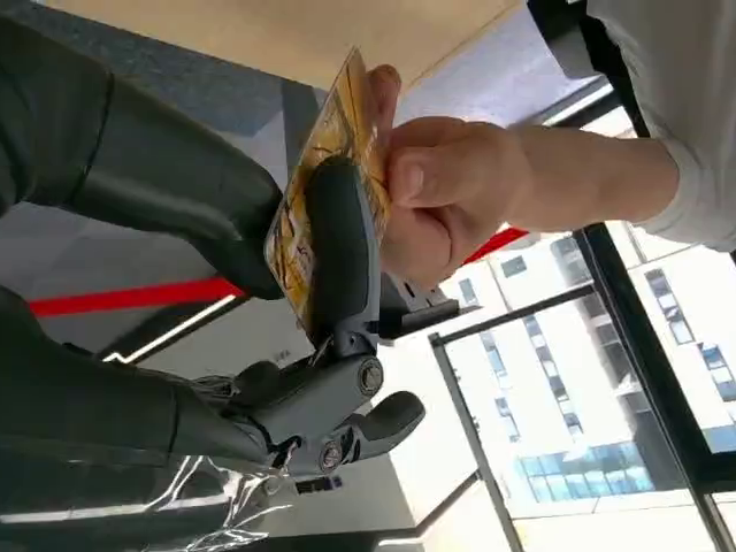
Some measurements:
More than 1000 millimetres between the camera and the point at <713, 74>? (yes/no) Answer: no
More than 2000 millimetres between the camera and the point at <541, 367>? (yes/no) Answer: yes
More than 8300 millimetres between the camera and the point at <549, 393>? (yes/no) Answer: no
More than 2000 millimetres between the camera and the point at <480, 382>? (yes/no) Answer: yes
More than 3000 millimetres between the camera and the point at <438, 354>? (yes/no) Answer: yes
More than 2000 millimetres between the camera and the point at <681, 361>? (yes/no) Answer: yes
